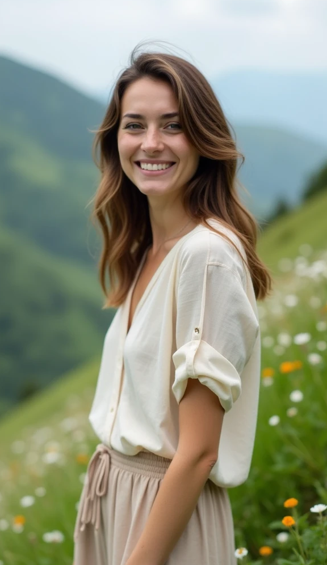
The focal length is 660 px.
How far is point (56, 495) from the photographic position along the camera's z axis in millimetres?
4200

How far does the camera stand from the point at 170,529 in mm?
1865

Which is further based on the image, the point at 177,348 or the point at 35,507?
the point at 35,507

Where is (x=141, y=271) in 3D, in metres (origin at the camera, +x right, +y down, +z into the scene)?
(-0.09, -0.04, 2.59)

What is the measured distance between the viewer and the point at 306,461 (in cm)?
331

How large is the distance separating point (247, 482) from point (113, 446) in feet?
4.33

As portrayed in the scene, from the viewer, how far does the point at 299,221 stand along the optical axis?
94.7 feet

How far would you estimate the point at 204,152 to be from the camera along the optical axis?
2185 mm

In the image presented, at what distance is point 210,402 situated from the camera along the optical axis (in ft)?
6.07

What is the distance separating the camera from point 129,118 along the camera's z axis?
2.23 metres

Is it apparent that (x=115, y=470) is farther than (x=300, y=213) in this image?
No

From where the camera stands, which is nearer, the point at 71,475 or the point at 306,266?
the point at 71,475

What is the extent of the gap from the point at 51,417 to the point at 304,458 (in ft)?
46.4

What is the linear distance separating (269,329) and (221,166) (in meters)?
3.75

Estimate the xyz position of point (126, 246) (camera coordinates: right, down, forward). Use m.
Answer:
(-0.15, -0.15, 2.70)

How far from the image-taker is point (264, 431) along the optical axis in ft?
11.6

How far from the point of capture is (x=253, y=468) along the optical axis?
134 inches

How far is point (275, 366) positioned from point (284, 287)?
3859mm

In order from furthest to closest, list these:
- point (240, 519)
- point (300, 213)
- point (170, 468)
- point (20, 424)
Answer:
point (300, 213)
point (20, 424)
point (240, 519)
point (170, 468)

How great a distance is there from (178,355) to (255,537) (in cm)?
172

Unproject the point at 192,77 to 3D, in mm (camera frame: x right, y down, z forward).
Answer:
(94, -673, 2171)

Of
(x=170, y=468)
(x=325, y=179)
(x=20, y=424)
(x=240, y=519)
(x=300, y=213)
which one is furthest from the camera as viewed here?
(x=325, y=179)

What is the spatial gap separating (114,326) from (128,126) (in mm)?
741
